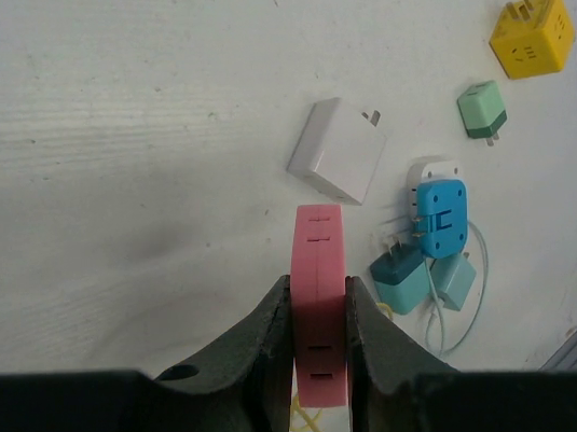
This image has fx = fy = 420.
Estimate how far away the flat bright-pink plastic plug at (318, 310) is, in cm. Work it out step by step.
Physical span ≈ 7.1 cm
Opposite edges: (317, 205), (319, 407)
Span in the image = √((319 - 317)² + (407 - 205)²) = 202 px
Depth = focal length × physical span / span in the image = 420 × 7.1 / 202 = 14.8 cm
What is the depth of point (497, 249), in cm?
48.5
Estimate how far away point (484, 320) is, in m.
0.47
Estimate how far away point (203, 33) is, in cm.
24.2
